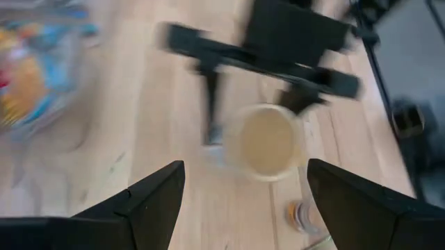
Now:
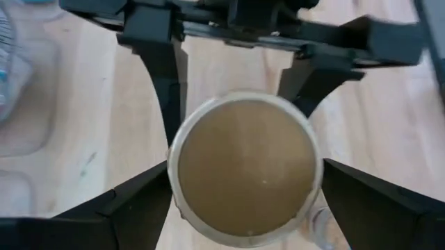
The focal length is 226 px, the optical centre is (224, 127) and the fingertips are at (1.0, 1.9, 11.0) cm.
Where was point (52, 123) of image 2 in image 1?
[88, 129]
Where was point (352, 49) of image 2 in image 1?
[322, 85]
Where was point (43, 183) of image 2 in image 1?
[77, 178]
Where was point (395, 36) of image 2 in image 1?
[350, 82]
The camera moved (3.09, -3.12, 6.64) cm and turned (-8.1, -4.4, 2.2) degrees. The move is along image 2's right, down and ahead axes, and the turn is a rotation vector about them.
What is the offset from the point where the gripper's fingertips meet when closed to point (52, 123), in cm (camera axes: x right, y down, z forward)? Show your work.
In image 1: (88, 129)
Lens distortion: small
With the camera's turn undone = (88, 129) rotated by (8.1, 4.4, -2.2) degrees = (109, 102)
Shift in x = 109 − 52 = 57 px
Pixels from centre = 109 − 224 = -115 px
Depth = (focal length × move right − pixels from centre × move ahead) / shift = (226 × 3.09 − (-115) × 6.64) / 57 = (698.34 − (-763.6)) / 57 = 1461.94 / 57 = 25.6 cm
Right of the camera ≈ -19.7 cm
Down from the camera ≈ -0.5 cm
Offset = (right, down, depth) − fingertips = (-19.7, -0.5, 25.6) − (1.0, 1.9, 11.0) = (-20.7, -2.4, 14.6) cm
Would closing now pinch that exact spot? no
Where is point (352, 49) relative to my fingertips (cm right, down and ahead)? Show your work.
In image 1: (322, 85)
Lens distortion: small
With the camera's turn undone = (322, 85) rotated by (8.1, 4.4, -2.2) degrees = (345, 44)
Shift in x = 345 − 352 = -7 px, too small to triangulate
Estimated depth ≈ 11.9 cm
Right of the camera = (x − centre x) × depth / focal length = (352 − 224) × 11.9 / 226 = 6.7 cm
Down from the camera = (y − centre y) × depth / focal length = (49 − 127) × 11.9 / 226 = -4.1 cm
Offset = (right, down, depth) − fingertips = (6.7, -4.1, 11.9) − (1.0, 1.9, 11.0) = (5.7, -6.0, 0.9) cm
Would closing now pinch that exact spot? no
